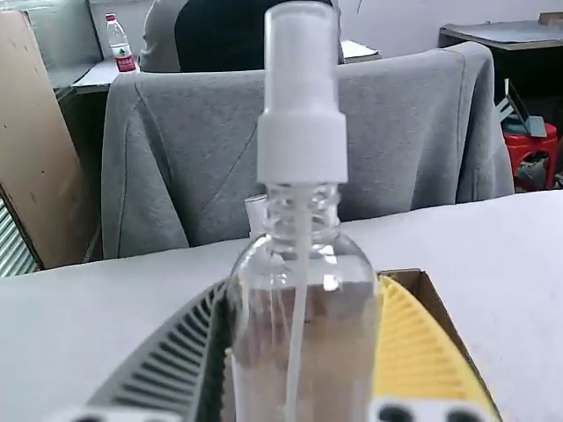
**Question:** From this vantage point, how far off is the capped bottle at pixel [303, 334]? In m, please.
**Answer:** 0.098 metres

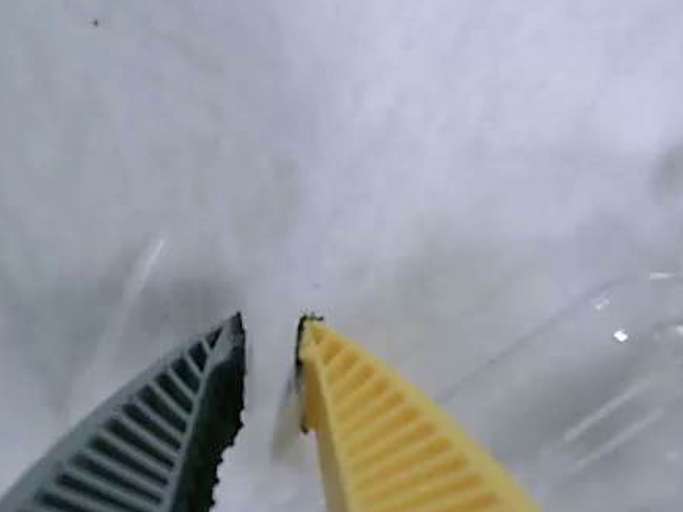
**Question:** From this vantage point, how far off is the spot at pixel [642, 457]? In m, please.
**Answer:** 0.152 metres

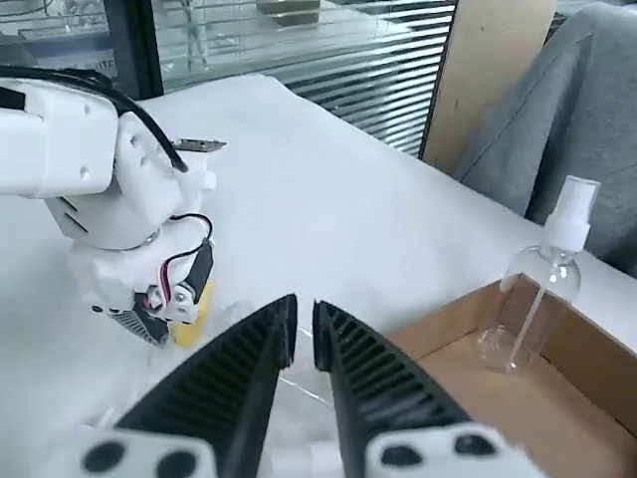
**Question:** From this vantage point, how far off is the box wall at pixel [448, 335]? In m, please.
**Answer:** 0.327 metres

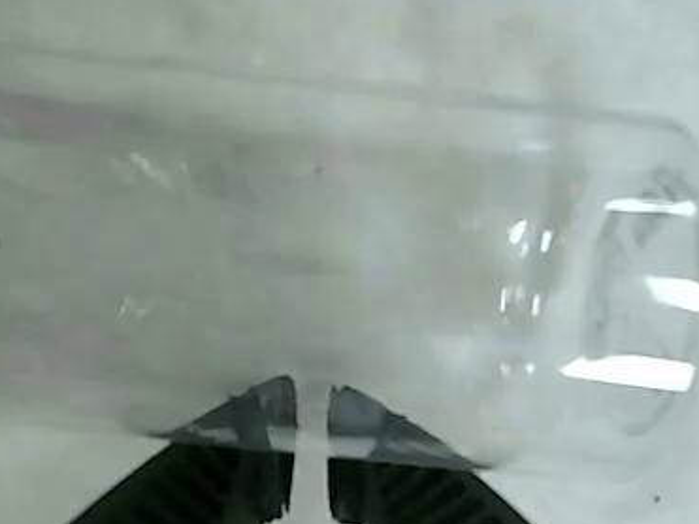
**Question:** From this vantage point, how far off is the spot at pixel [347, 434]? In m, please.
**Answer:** 0.120 metres

